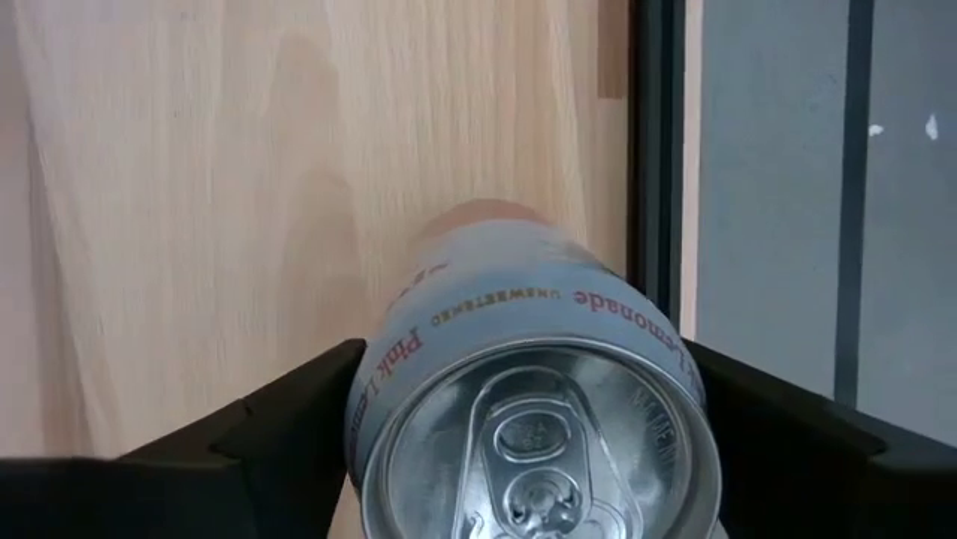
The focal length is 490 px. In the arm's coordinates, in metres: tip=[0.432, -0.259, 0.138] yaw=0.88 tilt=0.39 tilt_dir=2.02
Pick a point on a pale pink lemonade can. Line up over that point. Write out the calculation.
Pale pink lemonade can: pixel (522, 434)
Spot straight below the gripper: (523, 355)
Gap right in the picture ≈ -0.008 m
Gap up in the picture ≈ -0.008 m
Picture right, in the arm's axes = (cos(yaw), sin(yaw)) = (cos(0.88), sin(0.88)) = (0.637, 0.771)
Picture up, in the arm's axes = (-sin(yaw), cos(yaw)) = (-0.771, 0.637)
Move = gap right × picture right + gap up × picture up = -0.008 × (0.637, 0.771) + (-0.008) × (-0.771, 0.637) = (0.001, -0.011) m
New position = tip + move = (0.432, -0.259) + (0.001, -0.011) = (0.433, -0.270) m
Length of the move = √(0.001² + (-0.011)²) = 0.011 m
Lined up already (within 0.02 m)? 0.011 < 0.02, so yes
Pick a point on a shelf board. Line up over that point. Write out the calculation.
Shelf board: pixel (225, 178)
Spot straight below the gripper: (523, 355)
Gap right in the picture ≈ -0.088 m
Gap up in the picture ≈ 0.052 m
Picture right, in the arm's axes = (cos(yaw), sin(yaw)) = (cos(0.88), sin(0.88)) = (0.637, 0.771)
Picture up, in the arm's axes = (-sin(yaw), cos(yaw)) = (-0.771, 0.637)
Move = gap right × picture right + gap up × picture up = -0.088 × (0.637, 0.771) + 0.052 × (-0.771, 0.637) = (-0.096, -0.035) m
New position = tip + move = (0.432, -0.259) + (-0.096, -0.035) = (0.336, -0.294) m
Length of the move = √((-0.096)² + (-0.035)²) = 0.102 m
Lined up already (within 0.02 m)? 0.102 ≥ 0.02, so no
